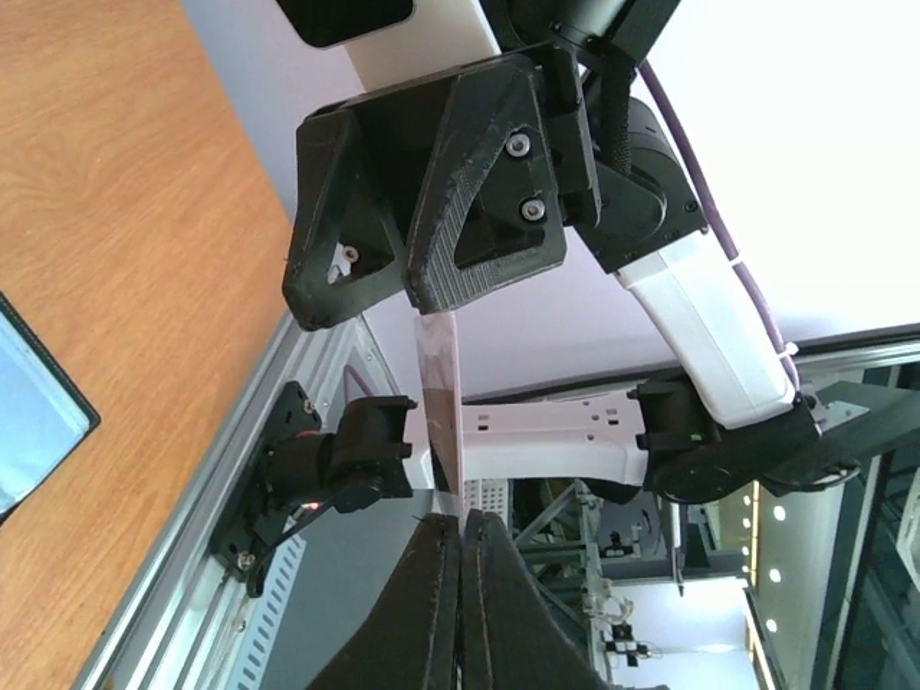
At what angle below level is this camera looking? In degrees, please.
15
